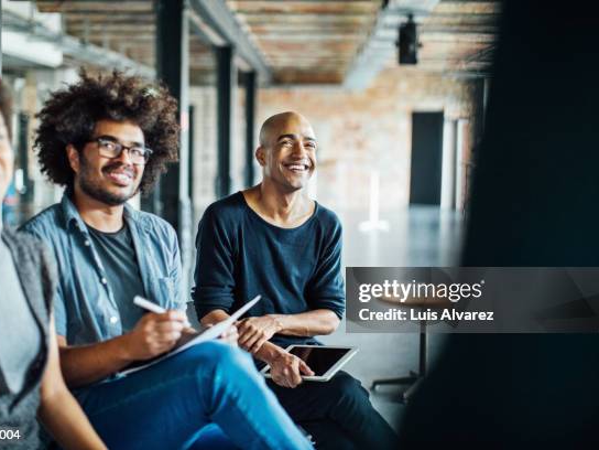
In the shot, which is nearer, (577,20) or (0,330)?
(0,330)

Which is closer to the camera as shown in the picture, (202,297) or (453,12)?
(202,297)

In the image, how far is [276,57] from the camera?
13956 mm

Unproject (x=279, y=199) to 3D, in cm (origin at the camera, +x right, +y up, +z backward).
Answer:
(-6, 7, -217)

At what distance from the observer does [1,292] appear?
4.27 feet

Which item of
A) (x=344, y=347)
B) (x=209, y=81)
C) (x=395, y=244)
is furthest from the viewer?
(x=209, y=81)

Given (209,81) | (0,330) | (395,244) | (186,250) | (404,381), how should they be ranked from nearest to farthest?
(0,330)
(404,381)
(186,250)
(395,244)
(209,81)

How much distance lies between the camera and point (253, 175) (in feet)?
47.5

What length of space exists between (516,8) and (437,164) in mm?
15474

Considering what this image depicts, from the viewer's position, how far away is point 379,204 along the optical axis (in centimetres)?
1683

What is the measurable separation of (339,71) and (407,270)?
39.4ft

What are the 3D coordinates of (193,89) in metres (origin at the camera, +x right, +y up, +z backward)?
(-2.35, 2.98, -17.26)

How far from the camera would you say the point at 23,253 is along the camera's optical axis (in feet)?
4.40

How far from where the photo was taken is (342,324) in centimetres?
477

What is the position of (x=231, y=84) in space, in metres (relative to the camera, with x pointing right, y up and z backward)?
(-0.92, 1.91, -10.61)

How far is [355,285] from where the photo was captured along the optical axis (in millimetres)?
2627

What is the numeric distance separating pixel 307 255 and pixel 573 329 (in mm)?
742

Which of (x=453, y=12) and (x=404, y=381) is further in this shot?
(x=453, y=12)

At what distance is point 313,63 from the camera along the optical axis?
15.0 metres

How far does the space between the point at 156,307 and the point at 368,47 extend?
883cm

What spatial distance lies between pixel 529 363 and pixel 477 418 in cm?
18

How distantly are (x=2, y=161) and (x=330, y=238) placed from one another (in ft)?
3.52

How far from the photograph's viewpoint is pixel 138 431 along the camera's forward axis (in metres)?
1.48
